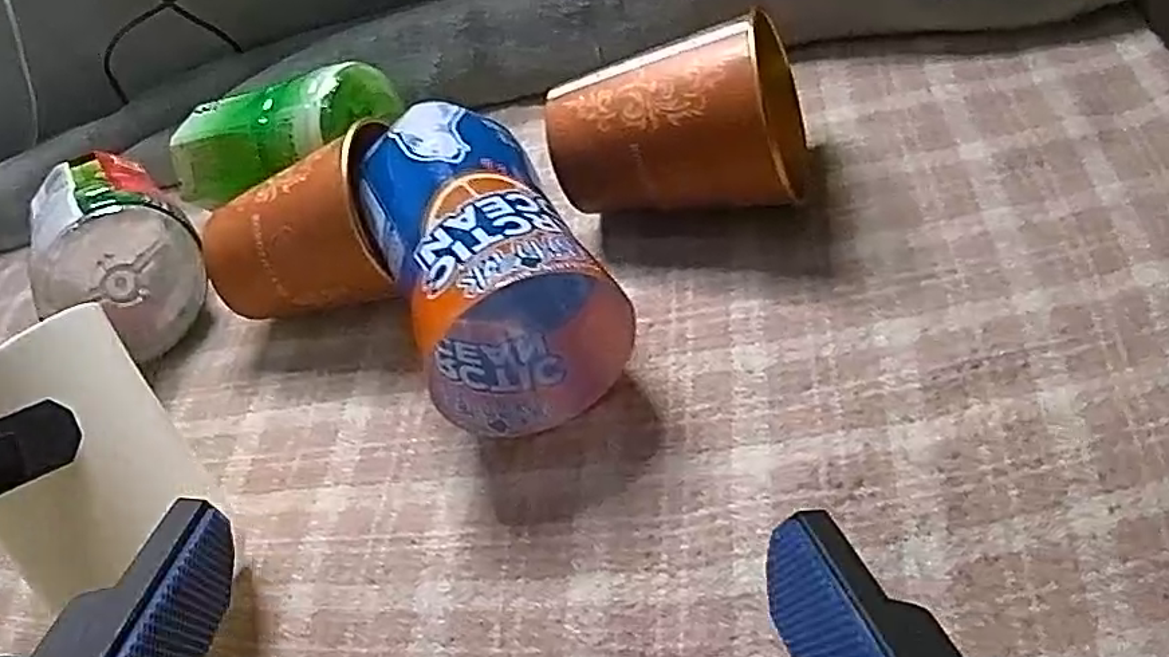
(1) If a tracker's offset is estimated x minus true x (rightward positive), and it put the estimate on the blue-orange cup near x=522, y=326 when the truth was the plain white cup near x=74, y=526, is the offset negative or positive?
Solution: positive
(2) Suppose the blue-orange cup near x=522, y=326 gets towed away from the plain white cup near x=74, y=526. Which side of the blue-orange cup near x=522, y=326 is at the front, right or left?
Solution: right
